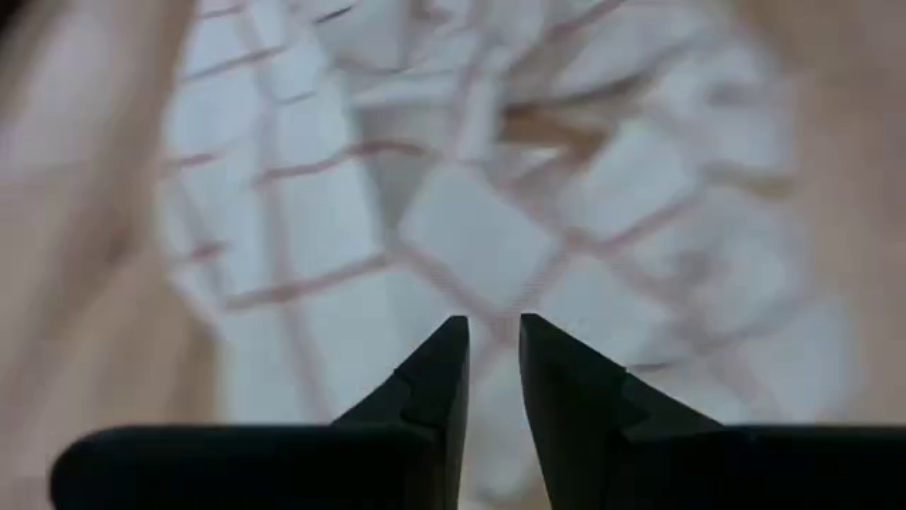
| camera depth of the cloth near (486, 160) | 24.7 centimeters |
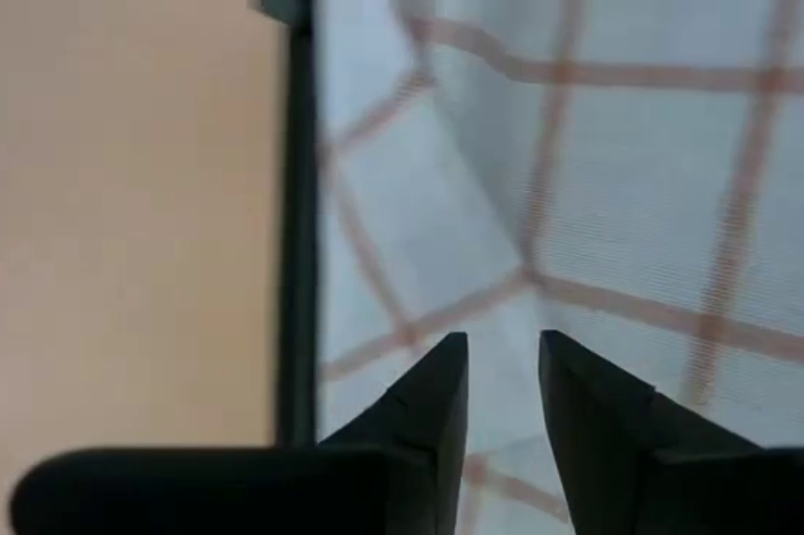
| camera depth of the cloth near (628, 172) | 13.9 centimeters |
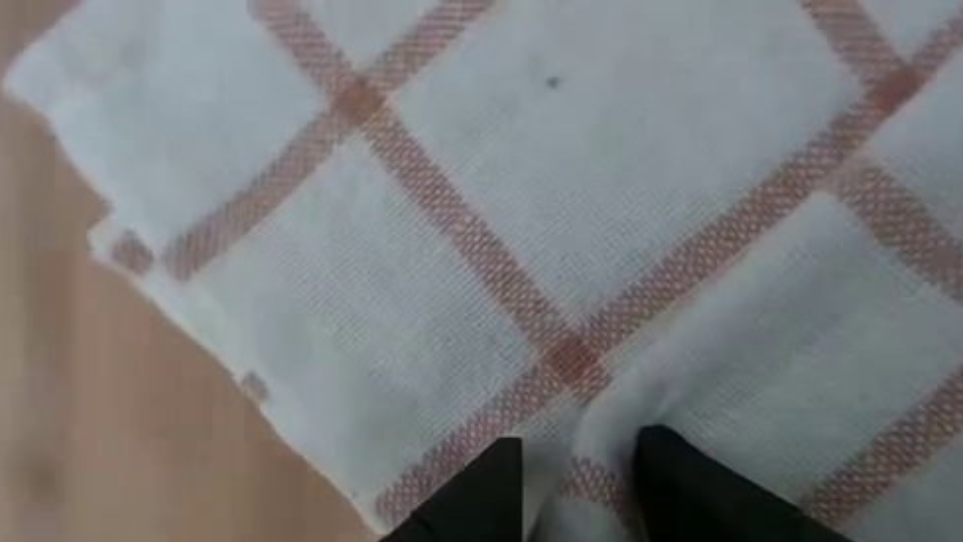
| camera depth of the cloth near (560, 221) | 10.5 centimeters |
